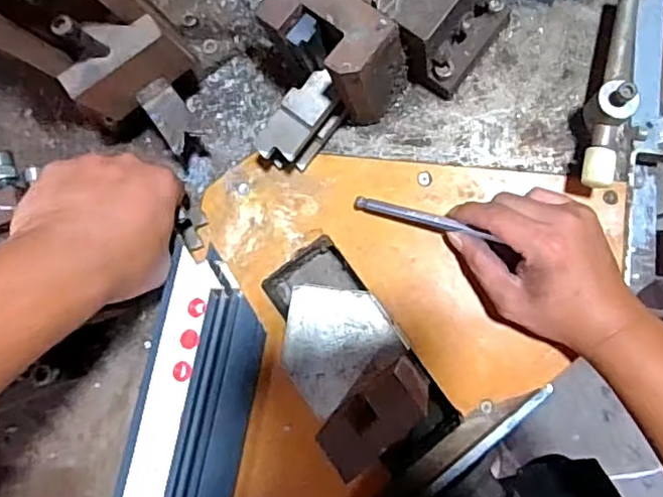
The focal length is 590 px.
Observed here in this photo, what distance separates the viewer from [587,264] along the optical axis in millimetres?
374

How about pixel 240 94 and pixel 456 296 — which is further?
pixel 240 94

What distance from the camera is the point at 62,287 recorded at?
0.327 metres

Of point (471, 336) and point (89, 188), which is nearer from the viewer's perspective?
point (89, 188)

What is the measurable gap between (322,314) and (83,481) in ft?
0.773

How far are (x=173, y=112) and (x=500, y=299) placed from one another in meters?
0.264

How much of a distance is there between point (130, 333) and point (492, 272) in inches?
11.32

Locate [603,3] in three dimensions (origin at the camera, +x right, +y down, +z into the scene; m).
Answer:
(0.231, -0.207, 0.448)

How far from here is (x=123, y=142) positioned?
51.3cm

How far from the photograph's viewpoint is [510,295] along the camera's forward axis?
399mm

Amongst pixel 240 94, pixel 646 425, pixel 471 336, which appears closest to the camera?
pixel 646 425

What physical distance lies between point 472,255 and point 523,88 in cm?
15.1

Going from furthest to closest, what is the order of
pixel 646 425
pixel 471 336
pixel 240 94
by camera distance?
pixel 240 94
pixel 471 336
pixel 646 425

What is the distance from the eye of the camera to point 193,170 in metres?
0.500

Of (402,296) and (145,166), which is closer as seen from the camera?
(145,166)

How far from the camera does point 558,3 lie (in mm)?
456

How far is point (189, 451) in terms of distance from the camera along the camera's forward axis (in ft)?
1.470

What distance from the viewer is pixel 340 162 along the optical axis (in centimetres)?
47.7

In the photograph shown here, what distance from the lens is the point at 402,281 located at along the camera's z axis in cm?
46.4

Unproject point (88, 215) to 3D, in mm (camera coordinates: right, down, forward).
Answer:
(-136, -23, 362)

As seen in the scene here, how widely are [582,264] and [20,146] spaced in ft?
1.510

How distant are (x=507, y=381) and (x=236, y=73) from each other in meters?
0.331

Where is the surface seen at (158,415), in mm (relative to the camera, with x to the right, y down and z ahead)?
(-107, 103, 428)
